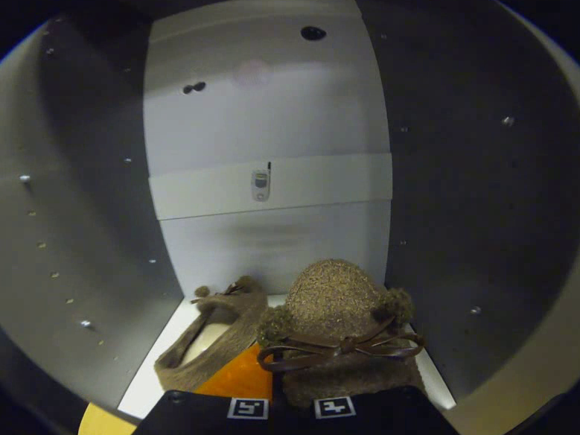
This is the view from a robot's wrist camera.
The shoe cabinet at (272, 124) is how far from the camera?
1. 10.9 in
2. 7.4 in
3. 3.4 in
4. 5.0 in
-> 1
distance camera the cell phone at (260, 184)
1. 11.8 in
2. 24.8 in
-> 1
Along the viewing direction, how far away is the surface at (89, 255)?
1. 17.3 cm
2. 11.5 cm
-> 1
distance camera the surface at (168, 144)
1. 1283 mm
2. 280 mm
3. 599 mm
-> 2
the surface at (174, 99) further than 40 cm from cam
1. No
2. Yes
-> 1
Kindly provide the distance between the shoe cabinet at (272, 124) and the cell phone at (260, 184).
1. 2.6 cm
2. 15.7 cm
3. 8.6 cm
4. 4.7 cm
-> 3
